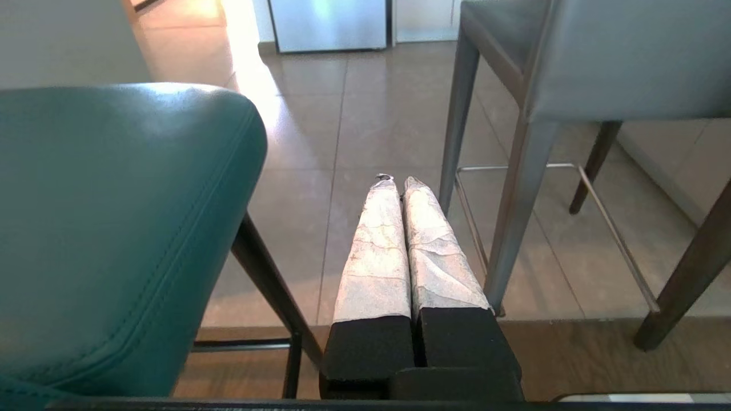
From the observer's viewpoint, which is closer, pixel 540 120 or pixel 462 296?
pixel 462 296

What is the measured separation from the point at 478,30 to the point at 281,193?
78.2 cm

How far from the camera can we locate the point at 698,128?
36.77 inches

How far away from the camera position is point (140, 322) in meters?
0.177

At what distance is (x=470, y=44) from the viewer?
750mm

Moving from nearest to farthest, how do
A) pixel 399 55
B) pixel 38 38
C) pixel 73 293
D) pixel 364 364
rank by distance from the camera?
1. pixel 364 364
2. pixel 73 293
3. pixel 38 38
4. pixel 399 55

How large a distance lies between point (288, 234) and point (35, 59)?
657 mm

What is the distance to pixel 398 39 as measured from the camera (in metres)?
2.182

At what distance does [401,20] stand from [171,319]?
7.396 ft

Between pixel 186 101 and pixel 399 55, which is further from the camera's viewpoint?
pixel 399 55

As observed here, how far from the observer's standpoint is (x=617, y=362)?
29.68 inches

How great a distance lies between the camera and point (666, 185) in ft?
3.498

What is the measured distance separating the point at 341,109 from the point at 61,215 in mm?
1480

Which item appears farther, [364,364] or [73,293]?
[73,293]

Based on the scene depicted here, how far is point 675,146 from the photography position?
100.5 centimetres

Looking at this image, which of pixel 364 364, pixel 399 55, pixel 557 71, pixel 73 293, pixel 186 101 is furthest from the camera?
pixel 399 55

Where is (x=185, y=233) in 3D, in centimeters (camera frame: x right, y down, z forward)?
(-11.1, 1.4, 22.4)

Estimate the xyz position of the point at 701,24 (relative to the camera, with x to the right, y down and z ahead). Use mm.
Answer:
(333, -186, 369)

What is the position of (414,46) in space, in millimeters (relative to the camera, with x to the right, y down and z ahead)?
(272, -958, 2151)

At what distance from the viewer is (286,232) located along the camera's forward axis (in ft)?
3.513

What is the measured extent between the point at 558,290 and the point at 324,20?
1.803 metres

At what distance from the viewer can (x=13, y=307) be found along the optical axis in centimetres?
16.8

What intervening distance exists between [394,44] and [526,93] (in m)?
1.915
